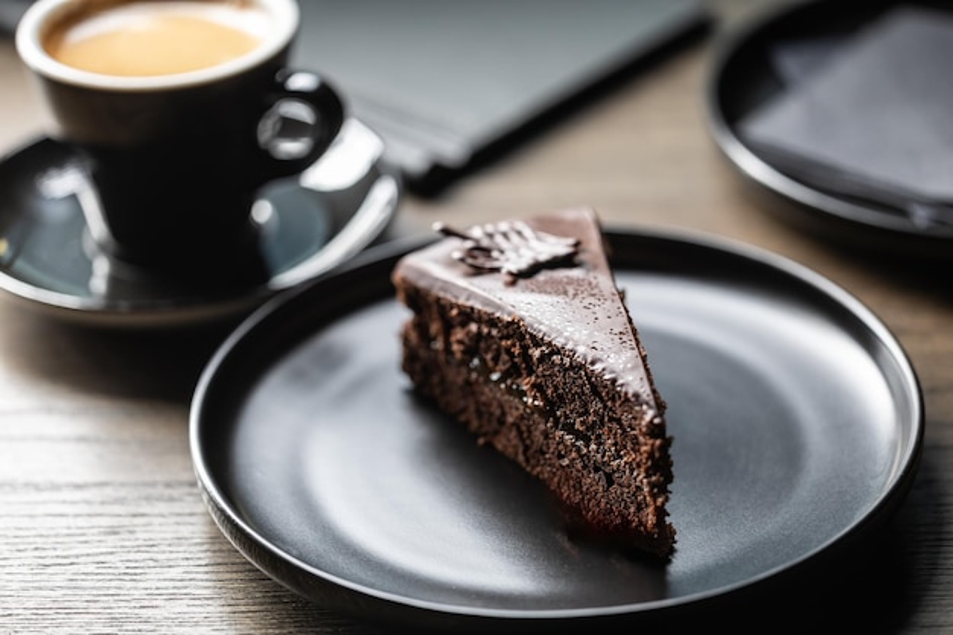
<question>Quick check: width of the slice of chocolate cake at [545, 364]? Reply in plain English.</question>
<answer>Roughly 2 inches.</answer>
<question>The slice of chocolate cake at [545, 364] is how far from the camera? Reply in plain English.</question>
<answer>It's 21 inches away.</answer>
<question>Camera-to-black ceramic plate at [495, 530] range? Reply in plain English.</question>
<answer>It's about 20 inches away.</answer>
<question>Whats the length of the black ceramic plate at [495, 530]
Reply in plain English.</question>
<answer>That's around 8 inches.</answer>
